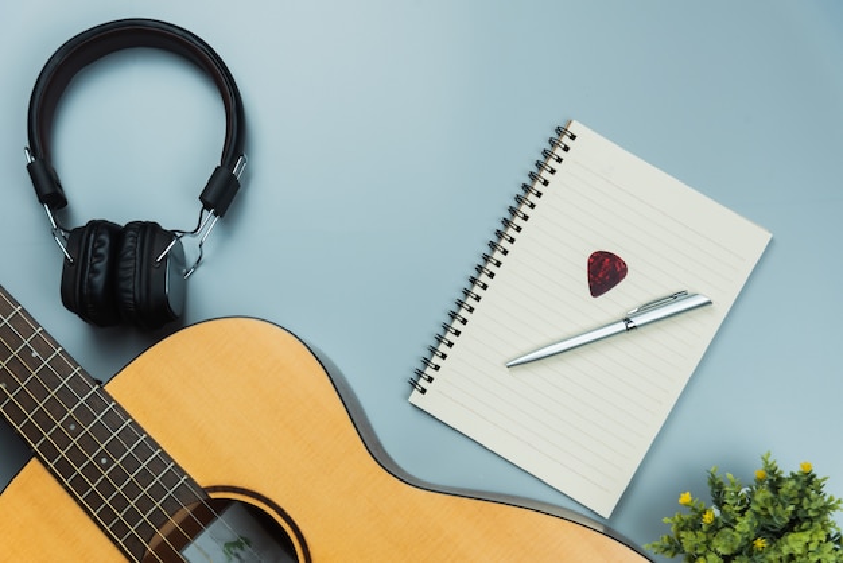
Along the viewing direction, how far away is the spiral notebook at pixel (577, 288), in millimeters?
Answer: 821 mm
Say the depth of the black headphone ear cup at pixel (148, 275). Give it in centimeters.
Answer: 77.3 cm
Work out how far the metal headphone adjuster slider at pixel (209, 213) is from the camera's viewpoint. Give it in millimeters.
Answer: 828 mm
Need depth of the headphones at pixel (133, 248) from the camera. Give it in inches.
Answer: 30.3 in
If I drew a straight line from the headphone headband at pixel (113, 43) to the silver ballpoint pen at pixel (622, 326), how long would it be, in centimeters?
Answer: 38.3 cm
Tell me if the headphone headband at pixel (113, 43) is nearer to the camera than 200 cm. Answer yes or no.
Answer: yes
